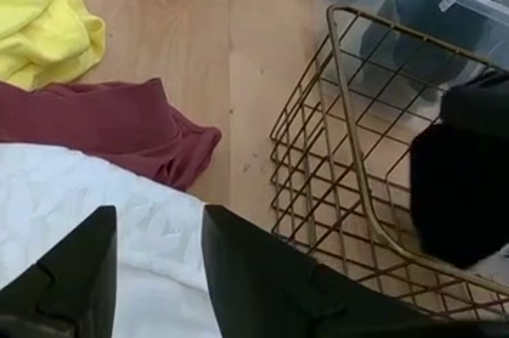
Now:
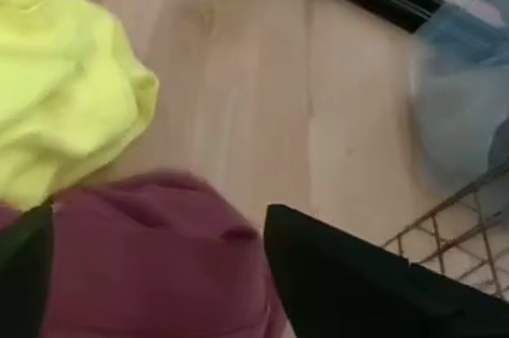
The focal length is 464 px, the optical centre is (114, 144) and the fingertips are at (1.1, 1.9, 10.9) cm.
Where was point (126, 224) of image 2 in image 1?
[74, 94]
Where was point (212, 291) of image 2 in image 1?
[139, 119]
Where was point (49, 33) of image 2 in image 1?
out of view
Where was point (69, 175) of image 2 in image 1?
[48, 80]
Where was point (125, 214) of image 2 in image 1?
[75, 91]
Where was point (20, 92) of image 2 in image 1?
[6, 22]
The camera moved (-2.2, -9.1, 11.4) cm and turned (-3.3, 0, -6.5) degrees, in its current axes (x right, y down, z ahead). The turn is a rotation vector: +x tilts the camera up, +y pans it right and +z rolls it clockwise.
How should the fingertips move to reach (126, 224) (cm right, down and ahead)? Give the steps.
Same point in image 1: (74, 94)
Lens distortion: small
Without the rotation = (74, 94) rotated by (3.3, 0, 6.5) degrees = (81, 63)
Disparity in y = 63 - 224 = -161 px
Pixels from centre = 63 - 144 = -81 px
Depth = (focal length * move down - pixels from centre * move ahead) / disparity = (464 * (-9.1) - (-81) * 11.4) / (-161) = (-4222.4 - (-923.4)) / (-161) = -3299 / (-161) = 20.5 cm
Right of the camera = (x - centre x) * depth / focal length = (126 - 114) * 20.5 / 464 = 0.5 cm
Down from the camera = (y - centre y) * depth / focal length = (224 - 144) * 20.5 / 464 = 3.5 cm
Offset = (right, down, depth) - fingertips = (0.5, 3.5, 20.5) - (1.1, 1.9, 10.9) = (-0.6, 1.6, 9.6) cm
Between the fingers? no
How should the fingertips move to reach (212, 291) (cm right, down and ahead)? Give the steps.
Same point in image 1: (139, 119)
Lens distortion: small
Without the rotation = (139, 119) rotated by (3.3, 0, 6.5) degrees = (143, 95)
Disparity in y = 95 - 291 = -196 px
Pixels from centre = 95 - 144 = -49 px
Depth = (focal length * move down - pixels from centre * move ahead) / disparity = (464 * (-9.1) - (-49) * 11.4) / (-196) = (-4222.4 - (-558.6)) / (-196) = -3663.8 / (-196) = 18.7 cm
Right of the camera = (x - centre x) * depth / focal length = (212 - 114) * 18.7 / 464 = 3.9 cm
Down from the camera = (y - centre y) * depth / focal length = (291 - 144) * 18.7 / 464 = 5.9 cm
Offset = (right, down, depth) - fingertips = (3.9, 5.9, 18.7) - (1.1, 1.9, 10.9) = (2.8, 4.0, 7.8) cm
Between the fingers? no
